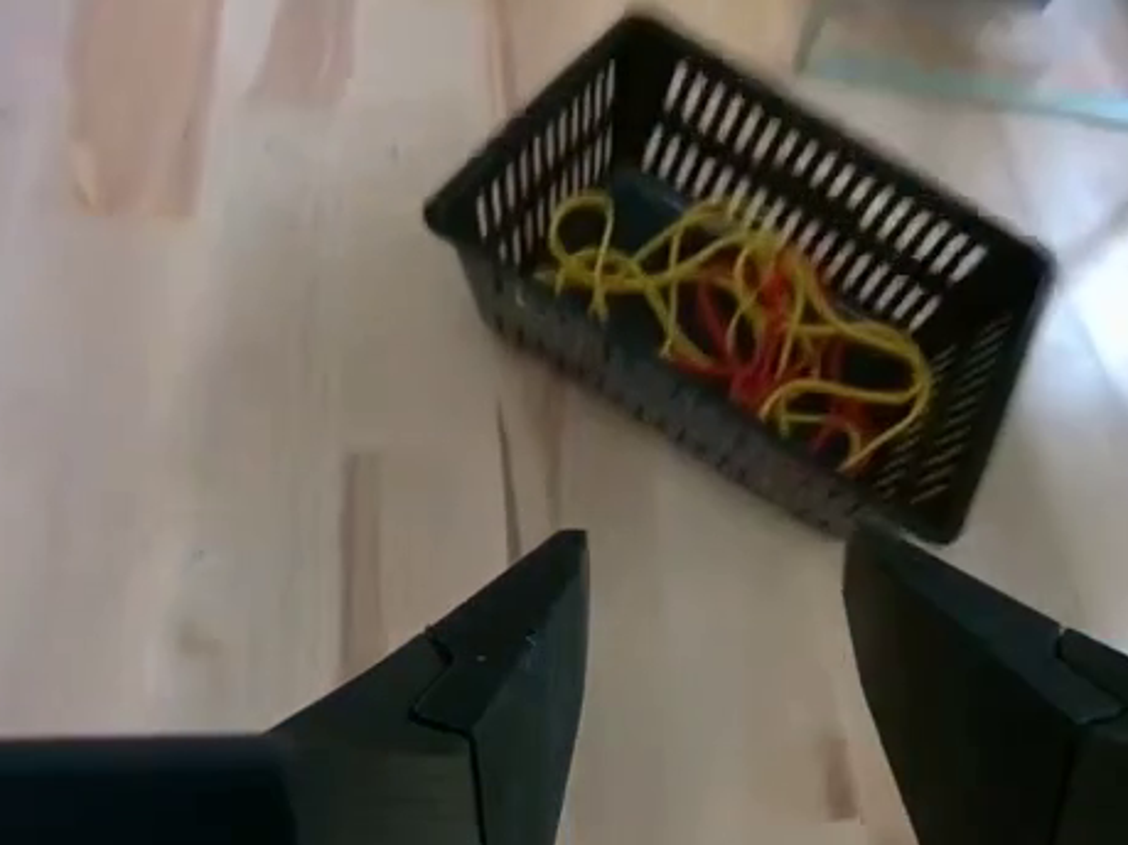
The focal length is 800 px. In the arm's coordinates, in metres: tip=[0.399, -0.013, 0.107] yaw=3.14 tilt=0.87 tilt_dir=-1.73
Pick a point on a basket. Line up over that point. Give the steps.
Basket: at (650, 114)
Going straight down, the gripper lands at: (619, 714)
Offset right in the image: about 0.000 m
Offset up in the image: about 0.186 m
Image right, in the arm's axes = (cos(yaw), sin(yaw)) = (cos(3.14), sin(3.14)) = (-1.000, 0.002)
Image up, in the arm's axes = (-sin(yaw), cos(yaw)) = (-0.002, -1.000)
Move = offset right * image right + offset up * image up = 0.000 * (-1.000, 0.002) + 0.186 * (-0.002, -1.000) = (0.000, -0.186) m
New position = tip + move = (0.399, -0.013) + (0.000, -0.186) = (0.399, -0.199) m
Length of the move = sqrt(0.000^2 + (-0.186)^2) = 0.186 m
Lined up to begin with (within 0.02 m)? 0.186 >= 0.02, so no
